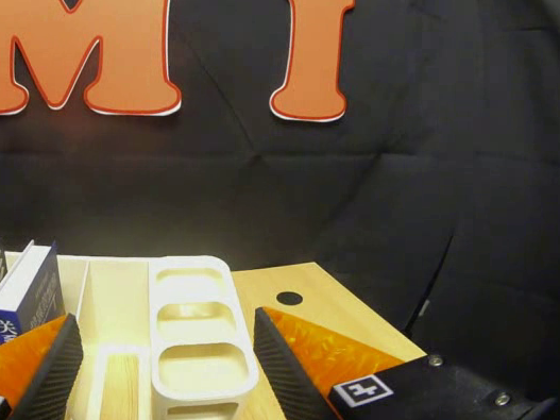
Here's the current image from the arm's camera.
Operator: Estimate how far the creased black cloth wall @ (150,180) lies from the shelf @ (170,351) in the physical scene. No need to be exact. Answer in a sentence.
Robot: The 3D distance between the shelf @ (170,351) and the creased black cloth wall @ (150,180) comes to 13 inches.
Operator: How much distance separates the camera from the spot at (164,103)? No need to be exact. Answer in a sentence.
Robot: The estimated depth of the spot at (164,103) from the camera is 18 inches.
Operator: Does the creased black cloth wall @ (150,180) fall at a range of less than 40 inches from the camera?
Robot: yes
